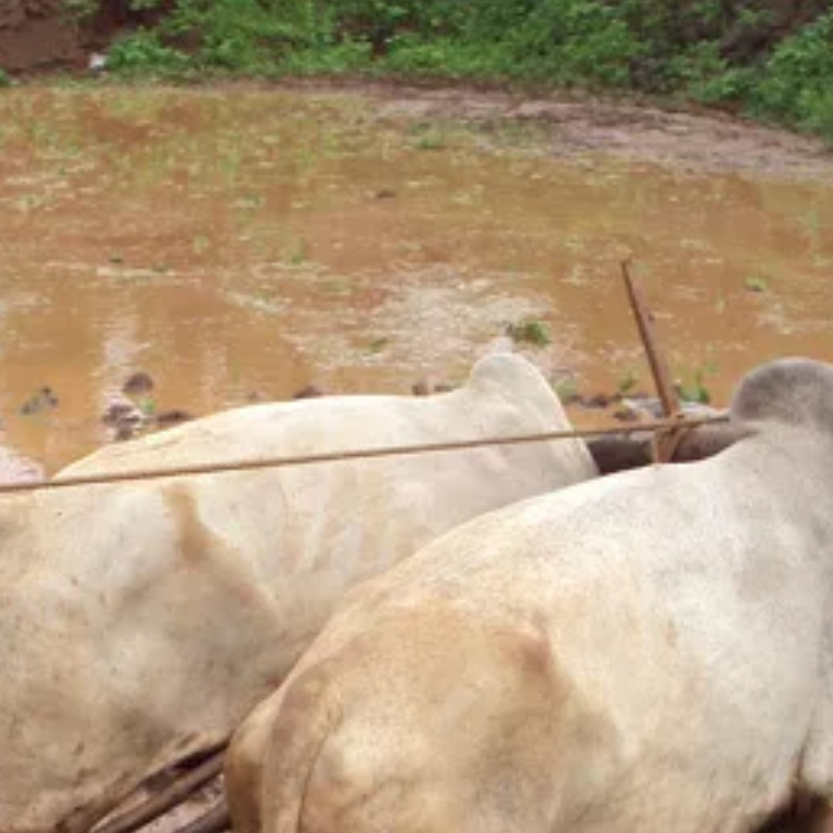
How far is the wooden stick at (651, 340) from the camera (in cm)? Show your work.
Endpoints: (627, 258), (674, 418)
Real size ≈ 38.6 cm
Apparent size = √((674 − 627)² + (418 − 258)²) = 167 px
Focal length ≈ 2070 px
Depth = focal length × real size ÷ apparent size = 2070 × 38.6 ÷ 167 = 478.5 cm
